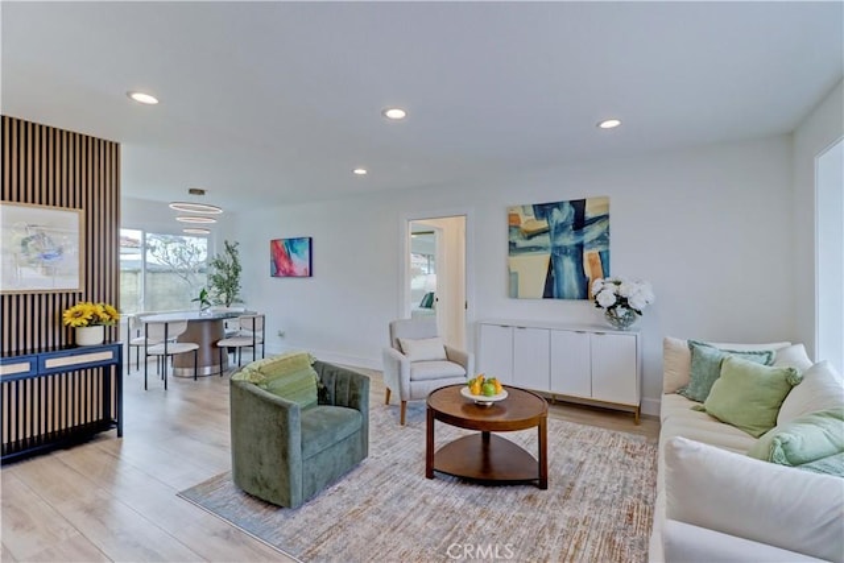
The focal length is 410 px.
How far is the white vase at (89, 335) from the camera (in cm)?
318.9
